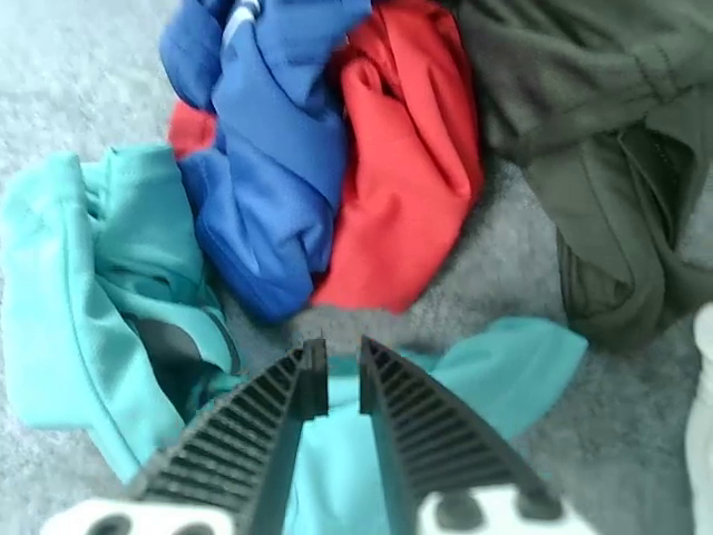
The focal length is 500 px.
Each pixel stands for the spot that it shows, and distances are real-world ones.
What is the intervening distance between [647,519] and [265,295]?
0.173 meters

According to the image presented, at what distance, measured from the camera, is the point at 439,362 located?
0.189 metres

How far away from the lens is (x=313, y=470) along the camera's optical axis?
0.188 meters

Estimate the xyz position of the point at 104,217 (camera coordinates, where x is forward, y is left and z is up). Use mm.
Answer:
(191, 94, 19)

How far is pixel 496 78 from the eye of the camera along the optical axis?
20.7cm

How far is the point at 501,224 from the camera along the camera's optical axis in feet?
0.755

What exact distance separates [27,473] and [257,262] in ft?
0.541

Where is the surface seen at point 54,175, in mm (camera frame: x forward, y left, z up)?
(174, 103, 32)

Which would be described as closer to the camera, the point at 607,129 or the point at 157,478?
the point at 157,478

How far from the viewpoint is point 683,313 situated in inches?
7.80

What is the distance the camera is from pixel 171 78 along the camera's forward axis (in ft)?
0.665

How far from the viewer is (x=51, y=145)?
0.292 m

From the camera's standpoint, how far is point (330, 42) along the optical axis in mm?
175

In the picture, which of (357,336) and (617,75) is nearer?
(617,75)

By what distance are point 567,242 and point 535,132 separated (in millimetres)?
45

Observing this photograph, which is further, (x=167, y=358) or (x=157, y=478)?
(x=167, y=358)

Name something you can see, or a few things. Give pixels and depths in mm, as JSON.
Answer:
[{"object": "teal shirt", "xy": [67, 291], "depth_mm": 165}]

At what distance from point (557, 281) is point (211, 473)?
177 mm
